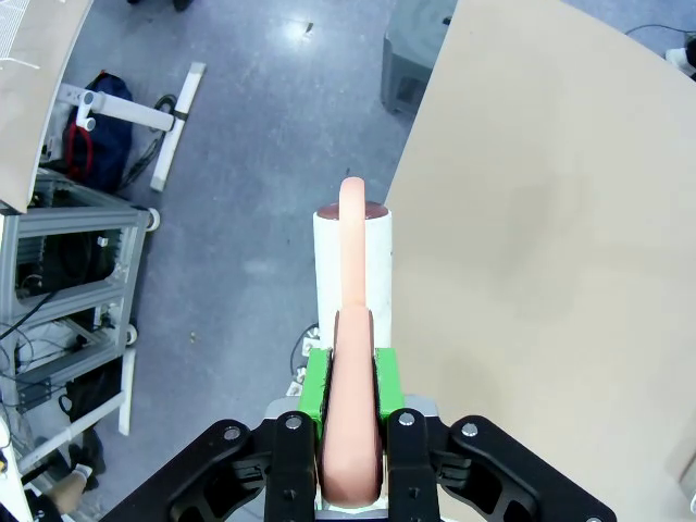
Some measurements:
**Question:** Please report the distance between the lens and the pink-handled roller at <352, 424>.
**Answer:** 11.3 centimeters.

**Question:** depth from camera for pixel <303, 484>
**Answer:** 8.6 centimeters.

**Question:** What is the true 3D distance from the pink-handled roller at <352, 424> to pixel <402, 173>?
**Answer:** 29.5 centimeters.

**Question:** Estimate the camera's range to pixel <402, 173>.
**Answer:** 36.9 centimeters.

**Question:** does pixel <226, 343> exceed 300 centimeters in distance from the camera
**Answer:** No.

**Question:** Given 110 centimeters, is pixel <19, 212> nearer the camera than that?
**Answer:** Yes.

**Question:** Estimate how far from the lens pixel <281, 370> is.
**Answer:** 138.3 centimeters.

**Question:** How far does the camera sit from pixel <143, 49>?
**Answer:** 132.9 centimeters.

